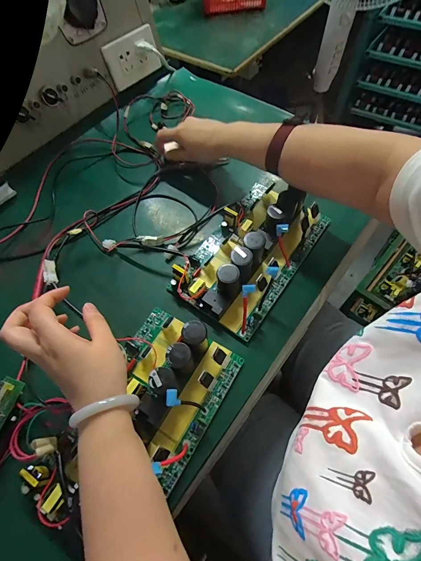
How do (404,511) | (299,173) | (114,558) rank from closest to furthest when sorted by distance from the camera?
(404,511)
(114,558)
(299,173)

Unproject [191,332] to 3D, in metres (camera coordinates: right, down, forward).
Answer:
(-0.022, 0.060, 0.342)

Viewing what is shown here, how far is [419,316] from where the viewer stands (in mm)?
242

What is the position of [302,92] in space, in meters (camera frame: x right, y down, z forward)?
(0.367, -0.752, 1.193)

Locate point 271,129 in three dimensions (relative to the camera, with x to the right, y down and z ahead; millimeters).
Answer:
(81, -200, 393)

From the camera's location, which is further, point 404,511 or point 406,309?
point 406,309

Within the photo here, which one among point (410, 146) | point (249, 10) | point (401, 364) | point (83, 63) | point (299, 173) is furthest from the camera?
point (249, 10)

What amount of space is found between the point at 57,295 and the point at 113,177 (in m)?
0.304

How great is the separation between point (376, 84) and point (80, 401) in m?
1.430

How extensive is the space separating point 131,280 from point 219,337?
15.6 centimetres

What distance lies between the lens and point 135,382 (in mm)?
346

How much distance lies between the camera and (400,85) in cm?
111.1

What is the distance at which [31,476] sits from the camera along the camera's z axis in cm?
29.9

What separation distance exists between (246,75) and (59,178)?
61.6 centimetres

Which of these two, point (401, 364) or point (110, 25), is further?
point (110, 25)

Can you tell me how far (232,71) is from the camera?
66.5 cm

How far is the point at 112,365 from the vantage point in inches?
11.05

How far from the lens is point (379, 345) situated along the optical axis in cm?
26.3

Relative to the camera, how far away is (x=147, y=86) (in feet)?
2.096

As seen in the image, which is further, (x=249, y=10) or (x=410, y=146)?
(x=249, y=10)

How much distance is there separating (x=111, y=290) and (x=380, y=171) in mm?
367

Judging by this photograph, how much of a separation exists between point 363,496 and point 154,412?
21.6 centimetres

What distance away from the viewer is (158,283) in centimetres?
43.5
